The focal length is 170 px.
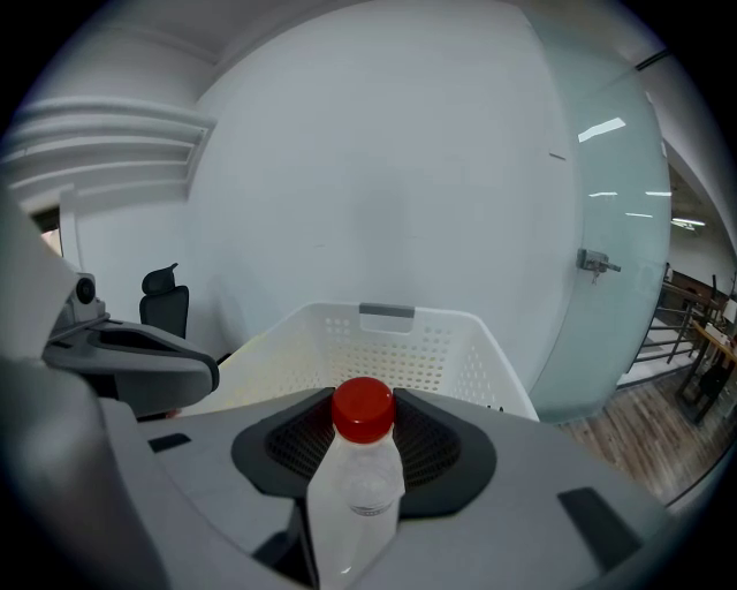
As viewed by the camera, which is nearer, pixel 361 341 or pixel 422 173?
pixel 361 341

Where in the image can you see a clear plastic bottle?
(358,489)

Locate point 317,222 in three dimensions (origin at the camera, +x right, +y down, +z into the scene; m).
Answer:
(-0.211, -0.364, 0.733)

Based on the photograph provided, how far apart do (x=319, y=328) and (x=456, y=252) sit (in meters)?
0.595

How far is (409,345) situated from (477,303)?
57.2 centimetres

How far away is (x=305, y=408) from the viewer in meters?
0.079

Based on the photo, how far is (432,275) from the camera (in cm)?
67.7

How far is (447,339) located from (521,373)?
0.886 meters

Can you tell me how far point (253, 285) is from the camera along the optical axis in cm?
99.2

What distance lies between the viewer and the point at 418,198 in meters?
0.585

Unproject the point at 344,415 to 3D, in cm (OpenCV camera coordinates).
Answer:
(-1.1, 6.2, 8.8)

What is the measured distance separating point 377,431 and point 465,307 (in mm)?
729

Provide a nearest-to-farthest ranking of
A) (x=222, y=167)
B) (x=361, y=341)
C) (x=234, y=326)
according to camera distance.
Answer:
1. (x=361, y=341)
2. (x=222, y=167)
3. (x=234, y=326)

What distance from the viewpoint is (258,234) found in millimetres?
846

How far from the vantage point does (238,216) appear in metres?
0.838

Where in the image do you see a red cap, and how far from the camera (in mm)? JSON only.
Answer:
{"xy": [363, 408], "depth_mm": 91}

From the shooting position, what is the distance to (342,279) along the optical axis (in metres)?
0.802

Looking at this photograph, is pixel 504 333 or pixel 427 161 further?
pixel 504 333

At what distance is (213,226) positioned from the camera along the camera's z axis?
0.927 meters

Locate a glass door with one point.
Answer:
(609, 231)
